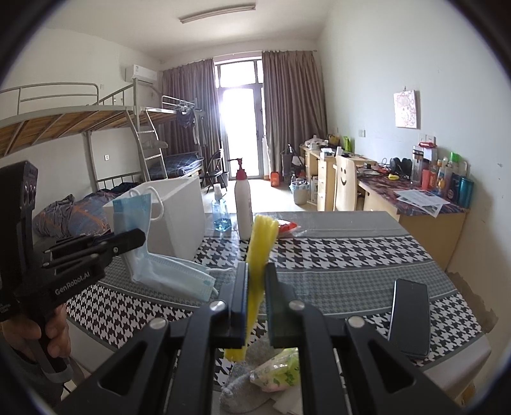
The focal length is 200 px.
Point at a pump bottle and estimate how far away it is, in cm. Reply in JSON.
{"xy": [243, 204], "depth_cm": 45.6}
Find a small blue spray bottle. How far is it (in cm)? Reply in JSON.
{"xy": [221, 215], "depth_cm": 53.2}
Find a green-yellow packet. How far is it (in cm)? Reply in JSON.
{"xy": [275, 370], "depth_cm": 15.9}
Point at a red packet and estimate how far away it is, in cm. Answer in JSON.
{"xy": [287, 227], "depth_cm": 48.8}
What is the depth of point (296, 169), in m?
3.211
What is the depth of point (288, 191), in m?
3.272
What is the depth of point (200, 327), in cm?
6.5
